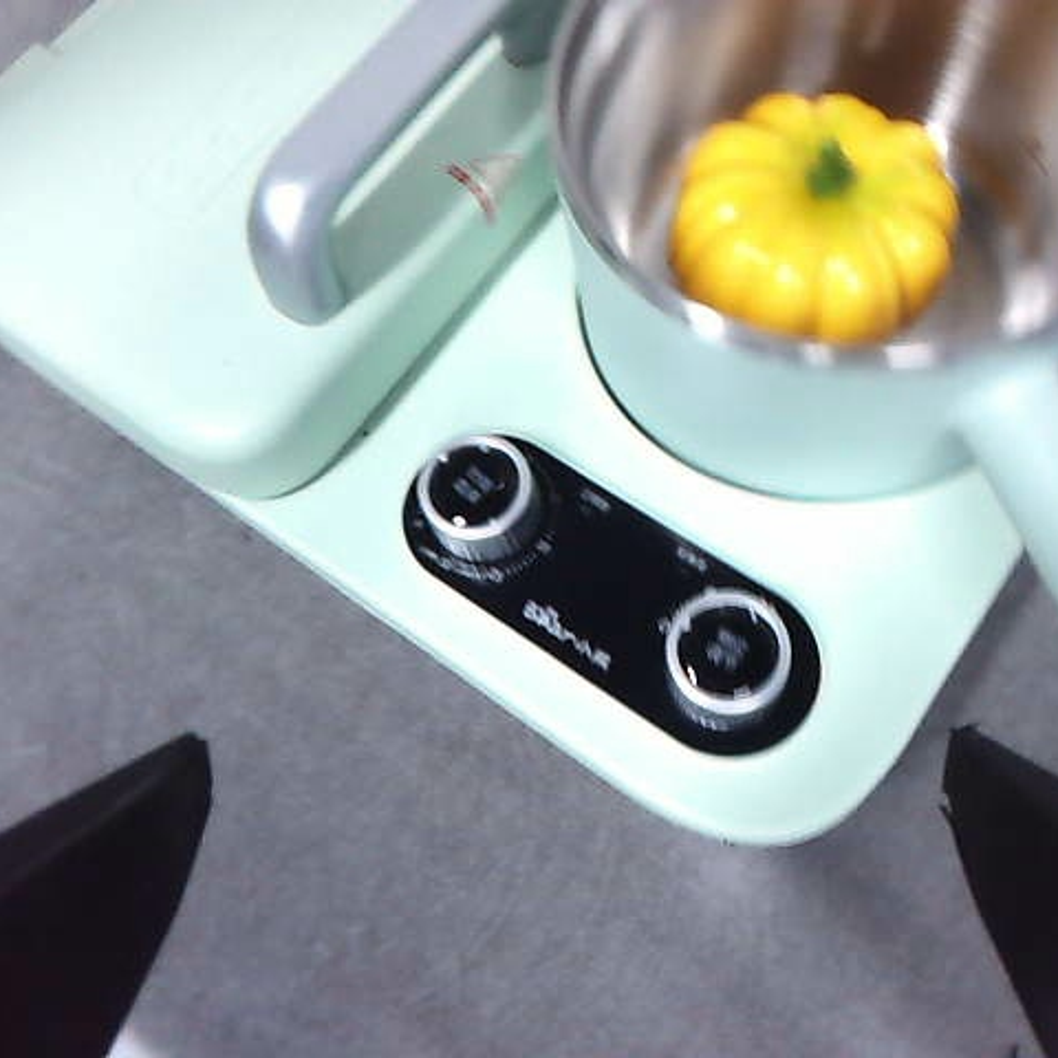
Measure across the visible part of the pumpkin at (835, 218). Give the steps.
Physical span: about 7.2 cm
Endpoints: (681, 190), (950, 240)
Apparent span = sqrt((950 - 681)^2 + (240 - 190)^2) = 274 px
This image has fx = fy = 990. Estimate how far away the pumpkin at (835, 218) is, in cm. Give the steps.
Depth = focal length * physical span / apparent span = 990 * 7.2 / 274 = 26.0 cm
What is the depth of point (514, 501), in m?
0.277
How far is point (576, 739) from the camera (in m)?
0.273
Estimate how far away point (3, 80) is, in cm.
34.3
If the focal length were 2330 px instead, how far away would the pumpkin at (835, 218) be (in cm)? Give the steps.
Depth = focal length * physical span / apparent span = 2330 * 7.2 / 274 = 61.2 cm
